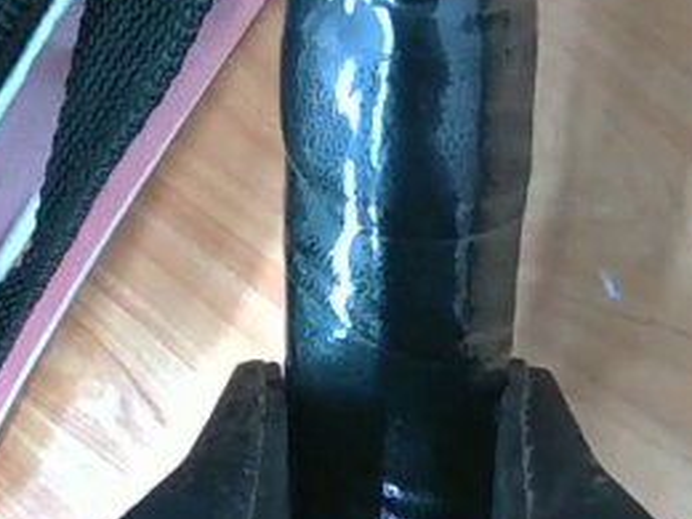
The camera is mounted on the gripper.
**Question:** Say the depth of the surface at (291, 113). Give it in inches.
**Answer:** Looks like 4.4 in.

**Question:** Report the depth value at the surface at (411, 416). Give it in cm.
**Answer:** Approximately 11.8 cm.

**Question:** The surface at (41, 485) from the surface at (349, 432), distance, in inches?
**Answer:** ~5.4 in

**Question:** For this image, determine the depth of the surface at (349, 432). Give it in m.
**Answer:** The depth is 0.119 m.

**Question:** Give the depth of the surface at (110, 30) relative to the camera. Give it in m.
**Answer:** The camera is 0.139 m from the surface at (110, 30).

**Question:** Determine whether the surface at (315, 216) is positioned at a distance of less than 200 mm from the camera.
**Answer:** Yep

